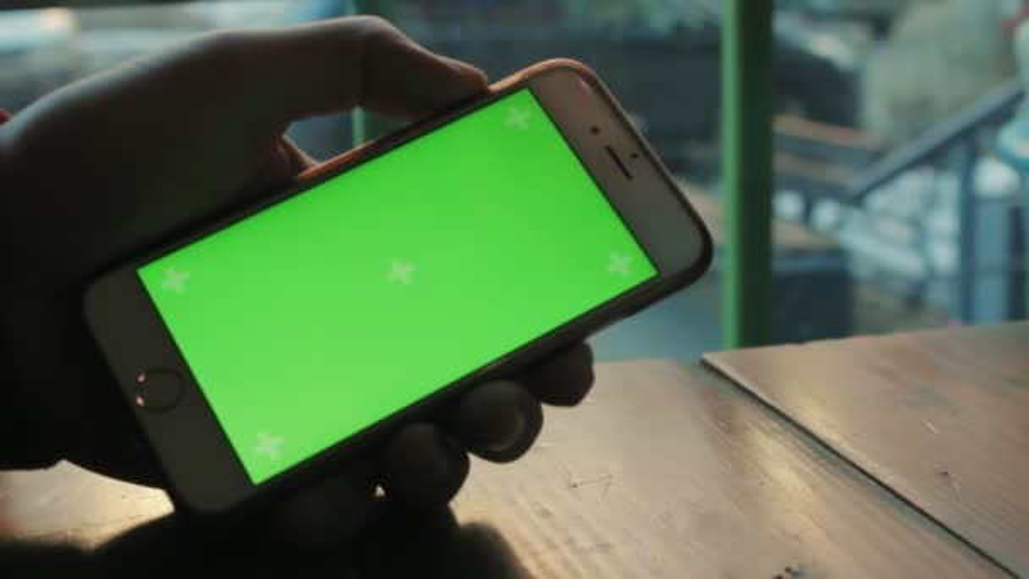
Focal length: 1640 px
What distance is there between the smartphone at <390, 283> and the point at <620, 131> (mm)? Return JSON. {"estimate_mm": 71}
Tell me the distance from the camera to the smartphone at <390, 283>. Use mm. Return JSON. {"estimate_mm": 383}
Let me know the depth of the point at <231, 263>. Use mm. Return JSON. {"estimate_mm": 383}
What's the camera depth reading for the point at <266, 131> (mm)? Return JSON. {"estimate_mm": 411}
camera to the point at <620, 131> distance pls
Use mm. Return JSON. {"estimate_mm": 406}
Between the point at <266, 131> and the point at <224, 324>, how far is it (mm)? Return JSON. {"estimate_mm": 59}
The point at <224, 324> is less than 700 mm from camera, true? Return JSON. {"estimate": true}
